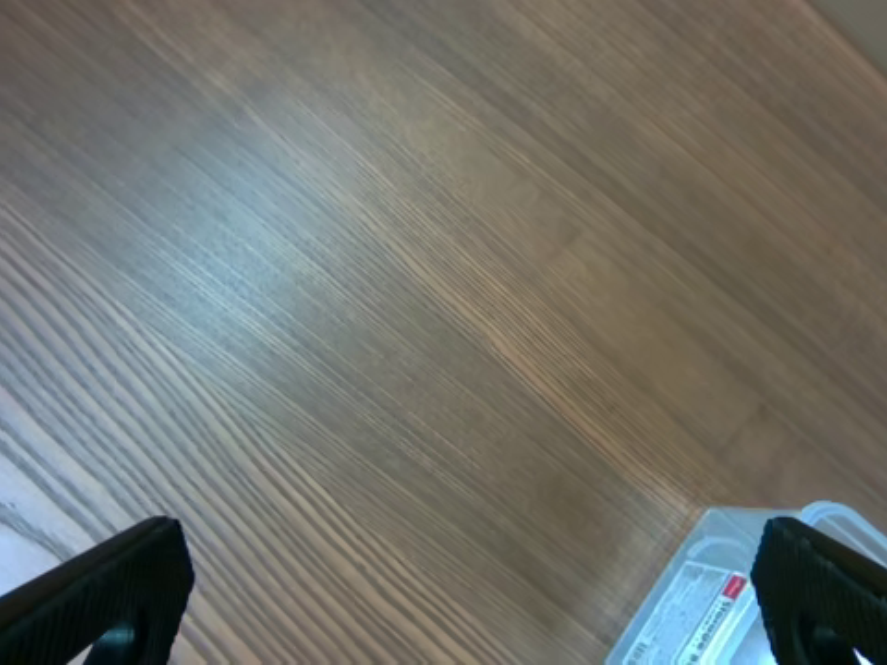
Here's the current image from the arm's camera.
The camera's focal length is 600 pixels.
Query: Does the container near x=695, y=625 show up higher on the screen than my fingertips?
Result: No
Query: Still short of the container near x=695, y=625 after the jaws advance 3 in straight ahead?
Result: Yes
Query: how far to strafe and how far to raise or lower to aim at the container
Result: Right: 4.1 in and down: 7.0 in
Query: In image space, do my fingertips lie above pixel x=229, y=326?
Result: No
